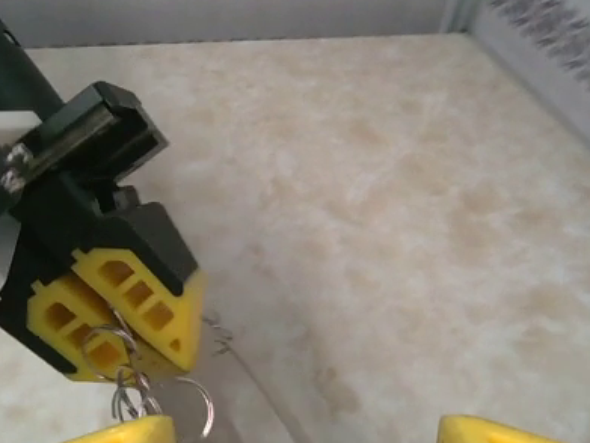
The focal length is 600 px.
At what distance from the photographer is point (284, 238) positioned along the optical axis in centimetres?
53.1

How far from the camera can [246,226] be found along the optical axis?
53.6 cm

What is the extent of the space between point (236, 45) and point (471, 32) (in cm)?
39.8

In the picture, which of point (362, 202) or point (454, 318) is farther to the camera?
point (362, 202)

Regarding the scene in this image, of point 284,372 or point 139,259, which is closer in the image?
point 139,259

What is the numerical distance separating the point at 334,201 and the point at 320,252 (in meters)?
0.071

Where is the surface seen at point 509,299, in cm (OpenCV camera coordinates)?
(18.8, 6.8, 51.6)

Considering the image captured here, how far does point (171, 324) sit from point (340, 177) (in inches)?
16.04

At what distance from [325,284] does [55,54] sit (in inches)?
17.34

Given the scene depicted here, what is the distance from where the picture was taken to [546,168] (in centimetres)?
67.2

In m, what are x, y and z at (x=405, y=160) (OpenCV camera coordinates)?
(0.120, -0.066, 0.643)

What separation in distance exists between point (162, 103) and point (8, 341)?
325 millimetres

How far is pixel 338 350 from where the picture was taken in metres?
0.453

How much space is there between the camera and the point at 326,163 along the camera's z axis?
61.9 centimetres

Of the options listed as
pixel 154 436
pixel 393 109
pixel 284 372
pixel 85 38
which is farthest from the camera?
pixel 85 38

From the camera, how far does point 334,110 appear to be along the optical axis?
0.693m

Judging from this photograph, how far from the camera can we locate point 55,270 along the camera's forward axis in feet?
0.659

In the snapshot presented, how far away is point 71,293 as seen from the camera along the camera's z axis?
20.4 centimetres

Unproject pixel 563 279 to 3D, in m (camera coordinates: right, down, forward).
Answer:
(0.248, 0.054, 0.542)

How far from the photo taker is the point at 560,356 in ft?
1.568

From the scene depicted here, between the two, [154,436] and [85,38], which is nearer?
[154,436]

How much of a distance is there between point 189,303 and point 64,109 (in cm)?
7.9

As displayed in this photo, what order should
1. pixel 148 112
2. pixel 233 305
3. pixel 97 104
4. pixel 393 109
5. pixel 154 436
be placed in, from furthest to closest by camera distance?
pixel 393 109 → pixel 148 112 → pixel 233 305 → pixel 97 104 → pixel 154 436
